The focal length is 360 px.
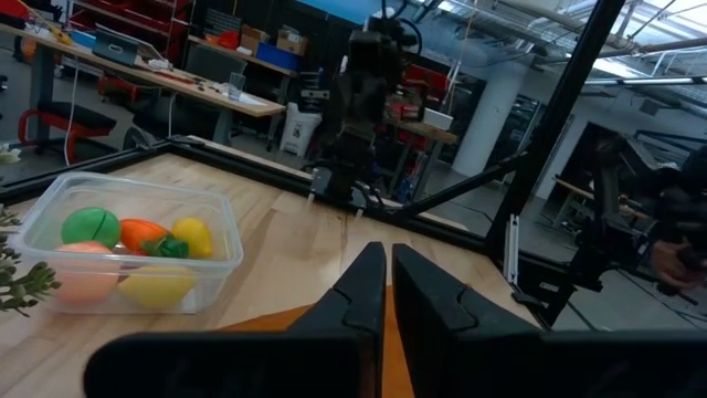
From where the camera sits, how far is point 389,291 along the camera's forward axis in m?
0.501

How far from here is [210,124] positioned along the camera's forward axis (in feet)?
9.385

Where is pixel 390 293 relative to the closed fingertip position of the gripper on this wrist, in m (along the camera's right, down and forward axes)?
(0.038, 0.107, 0.388)

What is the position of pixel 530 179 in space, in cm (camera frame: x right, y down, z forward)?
(37.9, -5.0, 77.2)

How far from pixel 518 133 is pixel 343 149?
5.122 meters

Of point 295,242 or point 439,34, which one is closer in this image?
point 295,242

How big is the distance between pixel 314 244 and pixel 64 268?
1.123 feet

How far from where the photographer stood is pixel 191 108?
2.815 metres

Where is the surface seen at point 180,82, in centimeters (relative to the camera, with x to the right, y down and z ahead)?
(-120.0, -82.3, 243.4)

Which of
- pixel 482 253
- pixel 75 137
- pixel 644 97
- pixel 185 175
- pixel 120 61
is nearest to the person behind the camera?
pixel 185 175

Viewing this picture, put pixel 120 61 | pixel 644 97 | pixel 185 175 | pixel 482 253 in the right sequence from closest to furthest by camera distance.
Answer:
pixel 185 175 → pixel 482 253 → pixel 120 61 → pixel 644 97

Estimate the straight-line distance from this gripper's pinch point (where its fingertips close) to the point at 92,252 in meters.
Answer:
0.283

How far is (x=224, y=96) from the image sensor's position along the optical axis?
2.423 m

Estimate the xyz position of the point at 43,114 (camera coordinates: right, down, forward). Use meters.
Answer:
(-2.425, -0.684, 2.747)

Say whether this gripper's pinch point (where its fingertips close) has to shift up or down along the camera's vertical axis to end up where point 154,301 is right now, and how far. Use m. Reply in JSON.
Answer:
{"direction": "down", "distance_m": 0.071}

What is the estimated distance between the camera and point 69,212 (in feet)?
1.196

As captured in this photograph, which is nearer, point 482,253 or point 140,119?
point 482,253

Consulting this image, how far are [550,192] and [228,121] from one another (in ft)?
14.223

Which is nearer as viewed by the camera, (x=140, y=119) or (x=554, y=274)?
(x=554, y=274)

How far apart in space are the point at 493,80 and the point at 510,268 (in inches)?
201.08

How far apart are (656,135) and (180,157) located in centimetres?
597.8

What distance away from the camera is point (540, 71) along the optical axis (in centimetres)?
509.2

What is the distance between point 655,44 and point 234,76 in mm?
4638

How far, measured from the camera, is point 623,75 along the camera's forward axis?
476.1 centimetres

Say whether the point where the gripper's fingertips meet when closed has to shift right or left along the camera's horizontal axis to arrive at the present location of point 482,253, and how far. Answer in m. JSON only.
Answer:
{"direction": "right", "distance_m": 0.281}

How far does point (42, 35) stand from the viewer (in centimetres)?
227.5

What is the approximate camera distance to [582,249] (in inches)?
29.11
